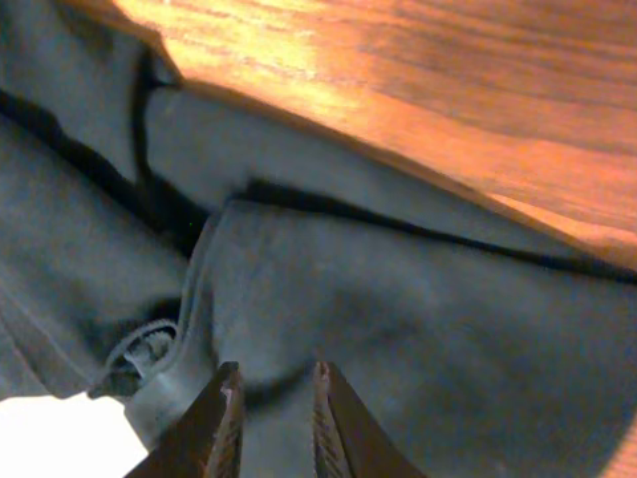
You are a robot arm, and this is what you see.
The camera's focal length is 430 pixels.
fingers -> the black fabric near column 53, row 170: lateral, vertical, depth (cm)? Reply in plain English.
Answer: 8.7 centimetres left, 2.6 centimetres up and 8.8 centimetres forward in the hand's frame.
